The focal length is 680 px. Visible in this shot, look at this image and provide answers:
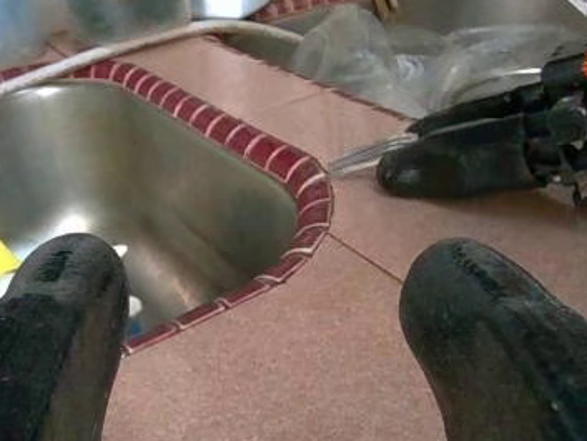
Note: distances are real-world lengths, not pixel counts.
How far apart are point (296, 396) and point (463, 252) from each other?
0.110m

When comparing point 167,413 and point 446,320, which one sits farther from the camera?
point 167,413

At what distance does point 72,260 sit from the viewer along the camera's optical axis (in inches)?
3.55

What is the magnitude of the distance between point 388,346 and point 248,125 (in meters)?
0.189

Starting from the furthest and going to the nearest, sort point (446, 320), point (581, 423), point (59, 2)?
point (59, 2) > point (446, 320) > point (581, 423)

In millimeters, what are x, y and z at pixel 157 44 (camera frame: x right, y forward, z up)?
(-105, 504, 135)

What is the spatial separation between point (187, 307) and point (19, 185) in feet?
0.546

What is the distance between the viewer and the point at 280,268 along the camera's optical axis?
255 millimetres

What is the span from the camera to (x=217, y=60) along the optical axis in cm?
46.6

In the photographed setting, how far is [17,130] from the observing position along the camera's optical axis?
47.4cm

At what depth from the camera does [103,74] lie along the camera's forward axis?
474mm

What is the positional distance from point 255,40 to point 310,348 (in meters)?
0.385

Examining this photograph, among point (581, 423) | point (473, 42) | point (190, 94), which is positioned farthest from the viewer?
point (473, 42)

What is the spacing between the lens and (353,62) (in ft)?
1.977

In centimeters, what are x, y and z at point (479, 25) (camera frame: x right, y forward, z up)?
(18.8, 71.4, 20.0)

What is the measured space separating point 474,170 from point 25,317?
0.735 feet

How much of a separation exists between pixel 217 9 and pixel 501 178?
349 millimetres

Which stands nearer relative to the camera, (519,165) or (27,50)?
(519,165)

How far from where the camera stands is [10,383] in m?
0.062

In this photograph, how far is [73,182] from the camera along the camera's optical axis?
19.85 inches

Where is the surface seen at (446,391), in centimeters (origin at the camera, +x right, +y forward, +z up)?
(2.0, 9.4, -2.3)

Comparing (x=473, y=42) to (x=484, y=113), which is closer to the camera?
(x=484, y=113)

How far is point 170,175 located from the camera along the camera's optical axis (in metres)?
0.438
